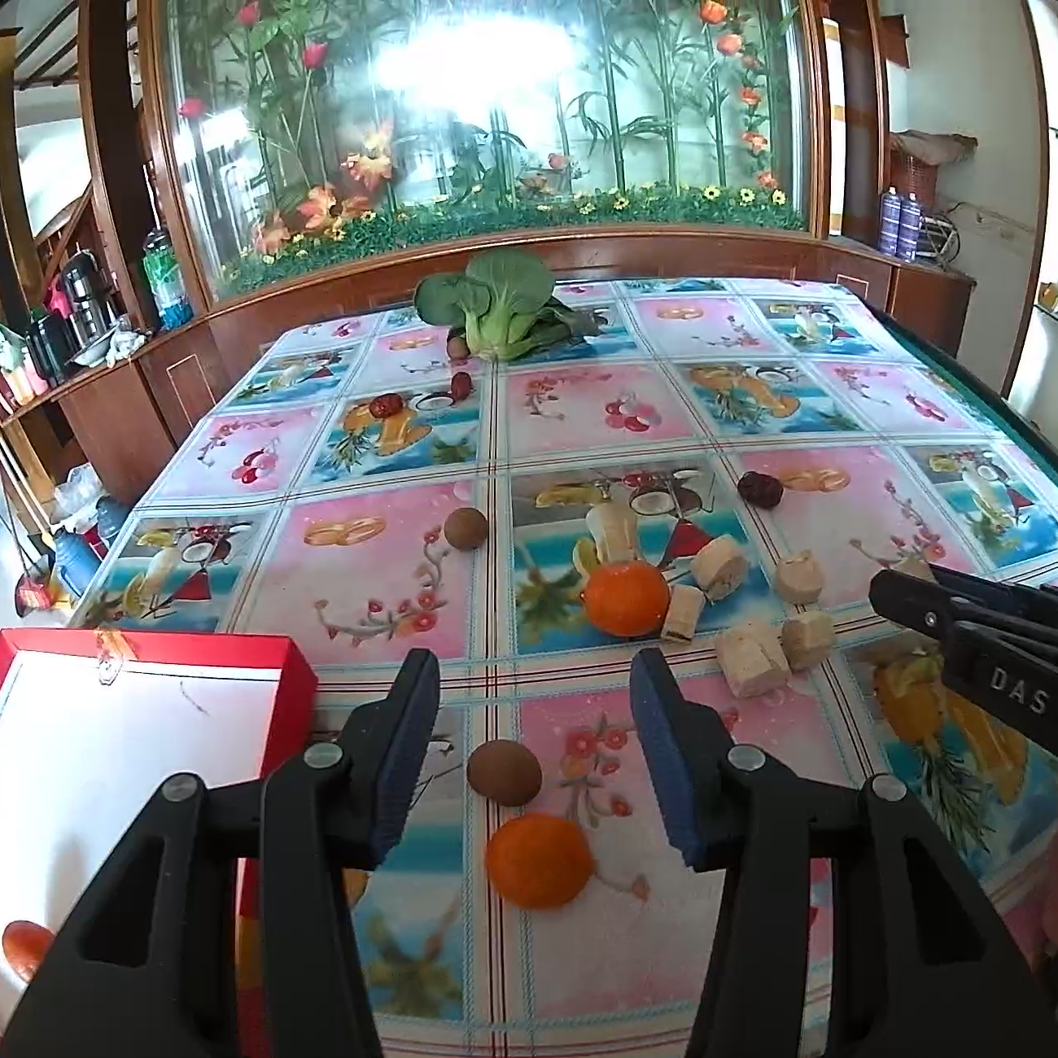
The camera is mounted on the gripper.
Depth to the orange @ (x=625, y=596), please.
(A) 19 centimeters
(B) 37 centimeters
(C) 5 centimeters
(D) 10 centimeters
(A)
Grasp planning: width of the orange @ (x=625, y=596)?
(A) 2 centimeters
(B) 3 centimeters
(B)
